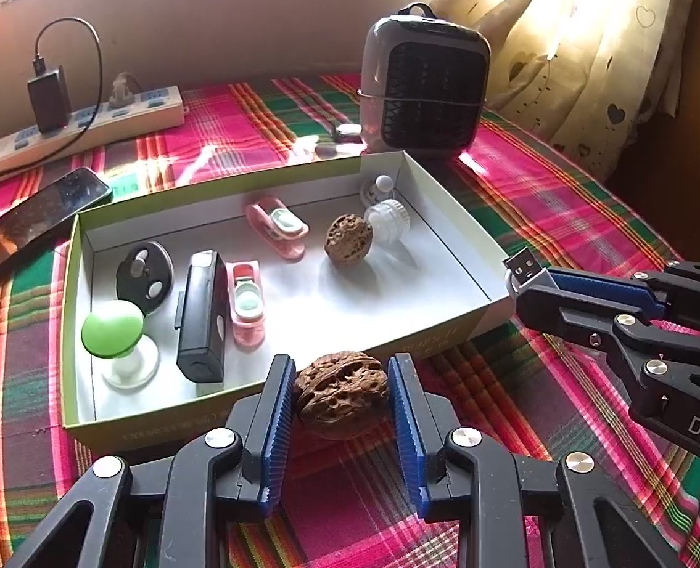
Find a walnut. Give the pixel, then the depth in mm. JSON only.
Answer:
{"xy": [341, 395], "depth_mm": 104}

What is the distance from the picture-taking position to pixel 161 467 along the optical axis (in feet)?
0.231

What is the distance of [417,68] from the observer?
0.898ft

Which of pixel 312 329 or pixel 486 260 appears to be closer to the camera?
pixel 312 329

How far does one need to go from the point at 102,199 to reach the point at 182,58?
0.312 m

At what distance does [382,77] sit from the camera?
279 millimetres

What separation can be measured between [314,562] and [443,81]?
0.341m

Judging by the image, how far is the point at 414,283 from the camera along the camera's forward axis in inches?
9.25

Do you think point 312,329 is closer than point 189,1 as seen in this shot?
Yes

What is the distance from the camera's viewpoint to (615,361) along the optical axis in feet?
0.343

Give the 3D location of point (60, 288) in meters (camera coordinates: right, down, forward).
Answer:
(-0.189, 0.005, 0.196)

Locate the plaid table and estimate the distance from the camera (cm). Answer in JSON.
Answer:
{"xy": [526, 207], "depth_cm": 31.9}

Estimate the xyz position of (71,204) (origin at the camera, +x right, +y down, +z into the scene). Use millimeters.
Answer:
(-218, -60, 235)

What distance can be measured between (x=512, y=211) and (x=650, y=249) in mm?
180

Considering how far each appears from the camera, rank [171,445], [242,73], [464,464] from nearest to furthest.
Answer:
[464,464] → [171,445] → [242,73]

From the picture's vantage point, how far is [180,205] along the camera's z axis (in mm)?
226

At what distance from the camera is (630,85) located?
58.7 cm

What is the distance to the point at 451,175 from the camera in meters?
0.333

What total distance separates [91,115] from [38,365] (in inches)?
11.91
